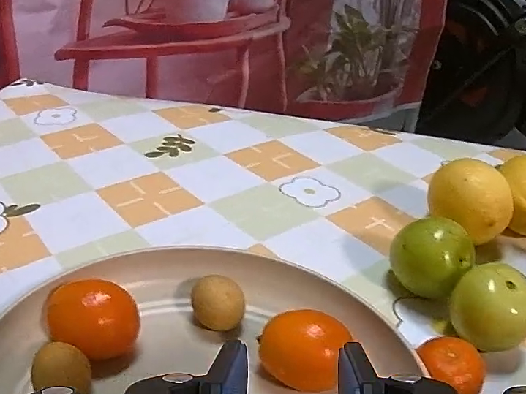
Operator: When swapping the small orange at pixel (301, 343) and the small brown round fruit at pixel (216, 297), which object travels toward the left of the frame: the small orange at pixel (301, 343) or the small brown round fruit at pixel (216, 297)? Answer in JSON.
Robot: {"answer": "the small orange"}
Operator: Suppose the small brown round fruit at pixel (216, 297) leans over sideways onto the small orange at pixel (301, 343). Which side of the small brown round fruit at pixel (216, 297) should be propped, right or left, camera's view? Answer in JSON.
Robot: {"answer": "right"}
